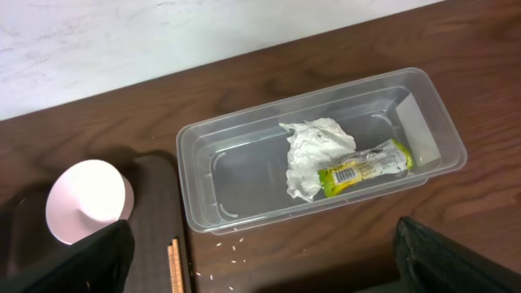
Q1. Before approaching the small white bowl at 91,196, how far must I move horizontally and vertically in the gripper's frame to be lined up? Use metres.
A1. left: 0.264 m and down: 0.174 m

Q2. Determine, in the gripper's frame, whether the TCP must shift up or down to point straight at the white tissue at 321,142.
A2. down

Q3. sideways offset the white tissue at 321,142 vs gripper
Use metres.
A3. right: 0.088 m

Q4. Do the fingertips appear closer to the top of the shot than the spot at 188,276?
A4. yes

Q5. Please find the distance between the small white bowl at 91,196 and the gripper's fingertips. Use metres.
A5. about 0.415 m

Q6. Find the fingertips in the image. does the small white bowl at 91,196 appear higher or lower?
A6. higher

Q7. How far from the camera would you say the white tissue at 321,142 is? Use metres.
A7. about 0.378 m

